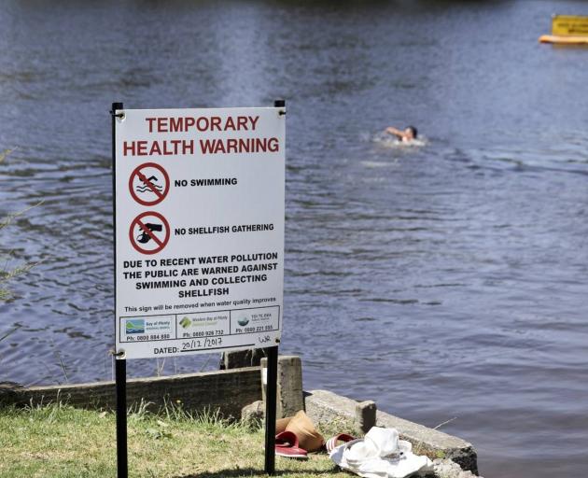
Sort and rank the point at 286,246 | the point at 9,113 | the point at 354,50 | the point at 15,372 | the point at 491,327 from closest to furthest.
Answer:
the point at 15,372
the point at 491,327
the point at 286,246
the point at 9,113
the point at 354,50

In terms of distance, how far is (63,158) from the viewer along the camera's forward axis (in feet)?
123

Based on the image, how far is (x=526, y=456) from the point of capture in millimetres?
15891

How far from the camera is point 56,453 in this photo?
36.9ft

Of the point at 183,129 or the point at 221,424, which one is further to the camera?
the point at 221,424

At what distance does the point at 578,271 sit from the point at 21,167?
12.5 m

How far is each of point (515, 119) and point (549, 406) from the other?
107 ft

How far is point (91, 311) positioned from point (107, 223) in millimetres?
7332

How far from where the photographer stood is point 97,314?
852 inches

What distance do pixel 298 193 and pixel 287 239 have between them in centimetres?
530

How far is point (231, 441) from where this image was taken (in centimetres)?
1215

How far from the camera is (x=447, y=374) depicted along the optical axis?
63.3ft

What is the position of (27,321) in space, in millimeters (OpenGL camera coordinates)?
(-2757, -855, -20905)

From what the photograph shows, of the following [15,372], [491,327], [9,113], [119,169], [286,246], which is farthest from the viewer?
[9,113]

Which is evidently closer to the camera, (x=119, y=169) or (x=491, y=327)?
(x=119, y=169)

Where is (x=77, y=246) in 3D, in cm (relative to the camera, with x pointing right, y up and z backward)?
(-284, -10, -2657)

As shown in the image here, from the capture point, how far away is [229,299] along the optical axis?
10686 mm

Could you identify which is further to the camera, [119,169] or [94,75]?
[94,75]

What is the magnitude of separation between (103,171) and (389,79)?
25456 mm

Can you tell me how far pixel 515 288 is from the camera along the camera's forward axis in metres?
24.8

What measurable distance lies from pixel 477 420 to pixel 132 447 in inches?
244

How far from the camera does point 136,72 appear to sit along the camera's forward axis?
58.2m

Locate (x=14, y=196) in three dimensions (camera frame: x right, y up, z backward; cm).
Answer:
(-434, 66, -3139)
